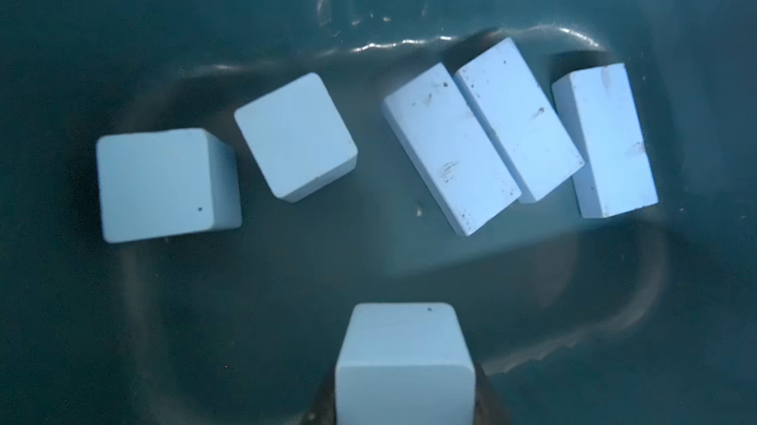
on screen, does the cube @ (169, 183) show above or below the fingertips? Above.
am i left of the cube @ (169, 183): No.
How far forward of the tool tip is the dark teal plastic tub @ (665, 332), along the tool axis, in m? 0.039
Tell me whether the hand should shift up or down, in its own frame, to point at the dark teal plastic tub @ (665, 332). down
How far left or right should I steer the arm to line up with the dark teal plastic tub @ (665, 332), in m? 0.108 to the right
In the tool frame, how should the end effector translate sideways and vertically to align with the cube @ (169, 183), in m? 0.072 to the left / 0.041 up
